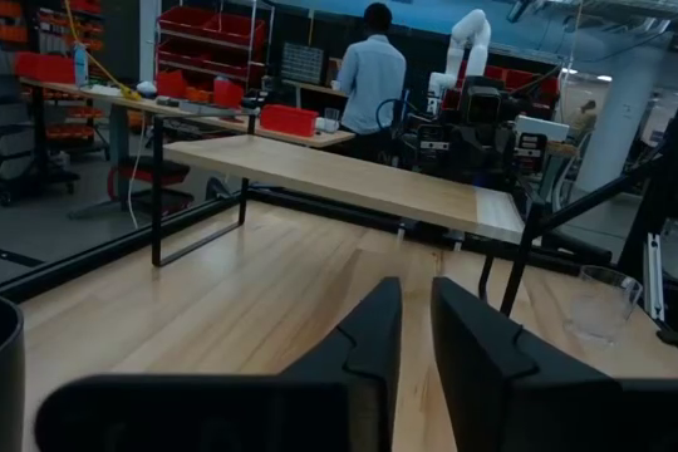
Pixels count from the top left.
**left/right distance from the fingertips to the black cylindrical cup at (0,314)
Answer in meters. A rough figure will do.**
Approximately 0.20 m to the left.

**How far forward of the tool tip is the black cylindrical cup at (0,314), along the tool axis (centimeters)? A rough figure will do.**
7 cm along the approach axis.

